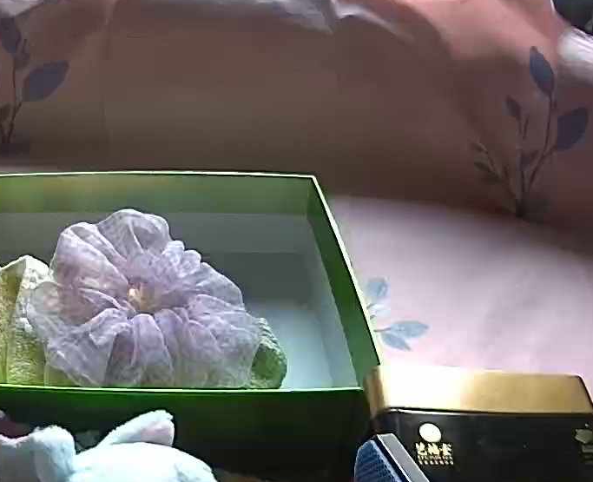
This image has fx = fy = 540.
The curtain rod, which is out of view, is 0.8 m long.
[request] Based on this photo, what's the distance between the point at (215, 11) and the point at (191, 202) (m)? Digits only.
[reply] 0.260
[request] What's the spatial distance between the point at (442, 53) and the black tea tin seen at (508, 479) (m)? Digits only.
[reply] 0.480
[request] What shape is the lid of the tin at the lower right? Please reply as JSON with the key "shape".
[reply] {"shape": "rectangular"}
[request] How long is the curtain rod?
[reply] The curtain rod is 0.8 m long.
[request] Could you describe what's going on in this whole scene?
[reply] An open green box sits on pale pink fabric printed with blue leafy sprigs, and a sheer lilac scrunchie rests inside it with some yellow-green fabric. In front are part of a light blue plush item and a black tin with a gold lid. A dark, blue-faced object pokes up at the bottom edge.
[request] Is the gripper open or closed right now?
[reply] I can't tell for sure, because not enough of the gripper is in view.
